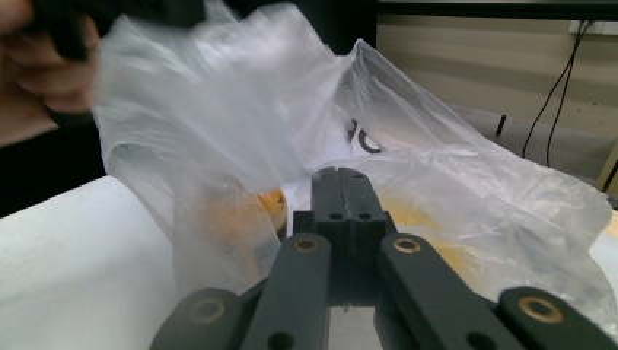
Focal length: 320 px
**Question:** What depth would a depth sensor at the camera report for the spot at column 198, row 306, in centimetres? A rough figure will do.
**Answer:** 6

**Question:** depth from camera for the spot at column 366, row 276
(Unit: centimetres) A rough figure will do.
**Answer:** 8

**Question:** Which is closer to the camera if you compare the spot at column 123, row 193 and the spot at column 437, row 312?
**Answer:** spot at column 437, row 312

**Question:** Between the spot at column 274, row 280 and the spot at column 15, row 92, how much farther out is the latter, in centimetres? A rough figure will do.
**Answer:** 13

**Question:** Give the depth of the spot at column 314, row 244 relative to the camera. (Unit: centimetres) A rough figure will do.
**Answer:** 7

**Question:** Judging from the image, how far is the spot at column 314, row 244 from the spot at column 366, row 276, in centimetres? A rough figure will do.
**Answer:** 2

**Question:** The spot at column 437, row 312 from the spot at column 123, row 193, distance, in centimetres? A rough figure will do.
**Answer:** 53

